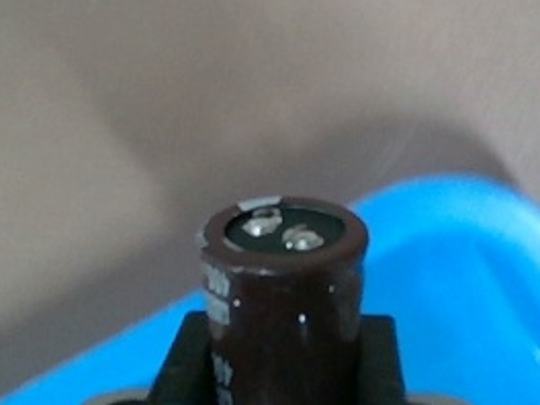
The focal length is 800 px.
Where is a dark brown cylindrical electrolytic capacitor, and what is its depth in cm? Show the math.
Location: (283, 258)
Endpoints: (217, 384), (354, 384)
Apparent size = 354 − 217 = 137 px
Physical size ≈ 2.4 cm
Depth = focal length × physical size ÷ apparent size = 800 × 2.4 ÷ 137 = 14.0 cm
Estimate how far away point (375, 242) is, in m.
0.196
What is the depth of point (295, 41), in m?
0.224
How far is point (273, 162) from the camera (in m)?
0.230
